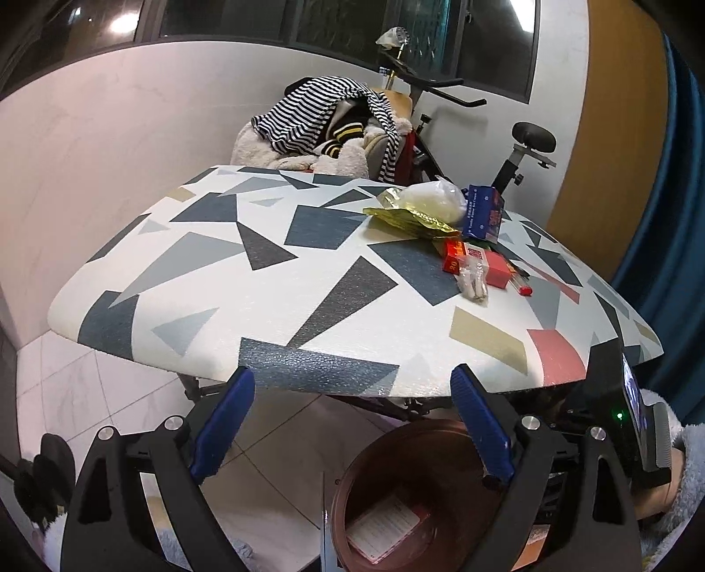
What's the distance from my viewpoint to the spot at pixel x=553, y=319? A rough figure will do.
About 0.27 metres.

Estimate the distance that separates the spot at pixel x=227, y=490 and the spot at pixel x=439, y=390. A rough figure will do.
About 0.56 metres.

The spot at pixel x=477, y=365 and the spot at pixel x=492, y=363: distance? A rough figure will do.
About 0.02 metres.

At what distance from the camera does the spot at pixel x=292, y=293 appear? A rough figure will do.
About 0.24 metres.

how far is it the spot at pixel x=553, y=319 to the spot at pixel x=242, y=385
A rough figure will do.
About 0.34 metres.

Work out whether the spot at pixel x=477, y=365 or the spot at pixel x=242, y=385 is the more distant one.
The spot at pixel x=477, y=365.

